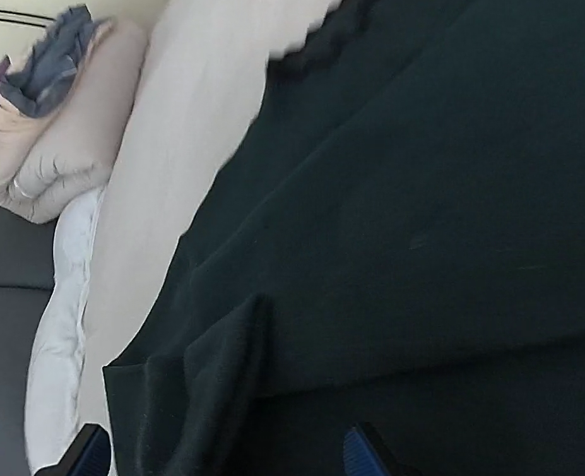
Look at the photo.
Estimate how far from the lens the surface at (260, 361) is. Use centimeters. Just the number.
17.9

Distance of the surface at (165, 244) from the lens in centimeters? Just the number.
42.5

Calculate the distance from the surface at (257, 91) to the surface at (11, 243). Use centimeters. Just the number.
154.1

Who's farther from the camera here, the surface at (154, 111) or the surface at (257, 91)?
surface at (154, 111)

